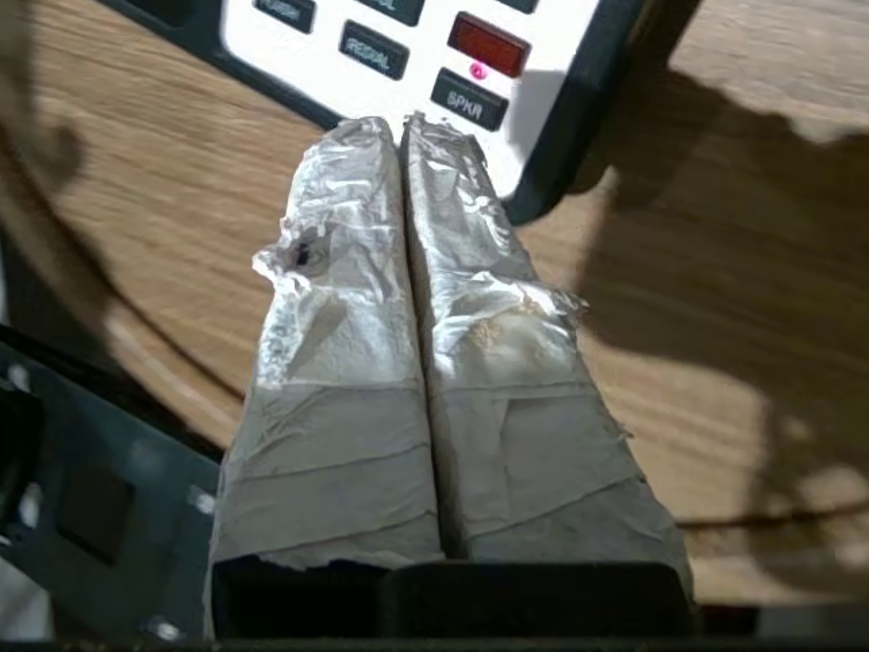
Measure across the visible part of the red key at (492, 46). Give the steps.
Actual size ≈ 1.5 cm
Endpoints: (453, 27), (525, 63)
Size in the image = √((525 - 453)² + (63 - 27)²) = 80 px
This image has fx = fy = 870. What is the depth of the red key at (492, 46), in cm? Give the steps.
Distance = focal length × actual size / size in the image = 870 × 1.5 / 80 = 16.3 cm
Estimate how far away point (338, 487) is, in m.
0.070
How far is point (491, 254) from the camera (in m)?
0.093
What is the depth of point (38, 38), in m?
0.268
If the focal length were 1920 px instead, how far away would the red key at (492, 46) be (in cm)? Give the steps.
Distance = focal length × actual size / size in the image = 1920 × 1.5 / 80 = 36.0 cm
